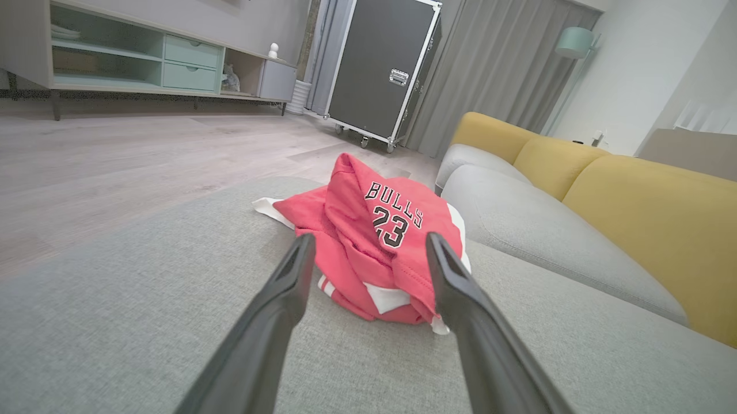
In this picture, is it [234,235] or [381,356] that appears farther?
[234,235]

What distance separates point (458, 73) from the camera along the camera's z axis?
3.223 metres

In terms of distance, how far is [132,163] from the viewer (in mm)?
1075

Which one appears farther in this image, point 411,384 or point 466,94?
point 466,94

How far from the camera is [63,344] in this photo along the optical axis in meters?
0.158

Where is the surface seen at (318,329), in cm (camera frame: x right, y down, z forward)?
(-3.8, 8.3, 21.2)

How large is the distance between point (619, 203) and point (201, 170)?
173.8 centimetres

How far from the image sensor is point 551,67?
299.5cm

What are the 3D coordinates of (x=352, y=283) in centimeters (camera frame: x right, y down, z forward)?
(-1.3, 5.1, 22.8)

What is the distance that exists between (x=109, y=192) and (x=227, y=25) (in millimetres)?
1940

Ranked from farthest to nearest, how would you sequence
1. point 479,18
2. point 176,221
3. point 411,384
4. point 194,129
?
point 479,18 > point 194,129 > point 176,221 > point 411,384

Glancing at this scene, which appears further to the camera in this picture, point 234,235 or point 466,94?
point 466,94

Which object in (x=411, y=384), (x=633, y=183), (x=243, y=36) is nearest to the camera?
(x=411, y=384)

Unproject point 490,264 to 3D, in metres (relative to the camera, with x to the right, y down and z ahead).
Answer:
(0.172, 0.064, 0.396)

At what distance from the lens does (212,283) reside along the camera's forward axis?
0.740ft

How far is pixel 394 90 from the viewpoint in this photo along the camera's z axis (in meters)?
2.441

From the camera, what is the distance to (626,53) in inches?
79.52

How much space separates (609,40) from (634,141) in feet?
4.941

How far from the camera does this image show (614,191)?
1153mm

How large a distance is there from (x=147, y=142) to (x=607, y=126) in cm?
280.2

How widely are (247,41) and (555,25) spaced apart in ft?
10.231

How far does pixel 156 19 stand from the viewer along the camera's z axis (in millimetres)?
1636

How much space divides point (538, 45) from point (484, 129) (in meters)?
1.334
